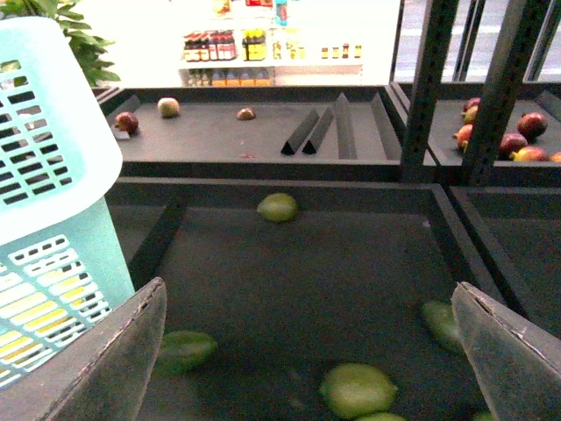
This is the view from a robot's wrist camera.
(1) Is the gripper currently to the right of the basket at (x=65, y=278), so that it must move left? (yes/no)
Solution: yes
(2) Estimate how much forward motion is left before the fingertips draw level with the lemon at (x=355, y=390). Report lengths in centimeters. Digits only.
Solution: 18.7
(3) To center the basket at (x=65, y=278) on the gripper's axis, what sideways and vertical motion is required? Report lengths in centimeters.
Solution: 15.9 to the left / 9.0 down
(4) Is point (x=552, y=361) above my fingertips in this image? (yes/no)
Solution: no
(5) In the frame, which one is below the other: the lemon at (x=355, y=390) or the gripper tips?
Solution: the lemon at (x=355, y=390)
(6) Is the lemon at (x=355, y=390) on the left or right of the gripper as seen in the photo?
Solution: right
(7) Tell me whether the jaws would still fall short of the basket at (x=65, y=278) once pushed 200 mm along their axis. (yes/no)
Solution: no
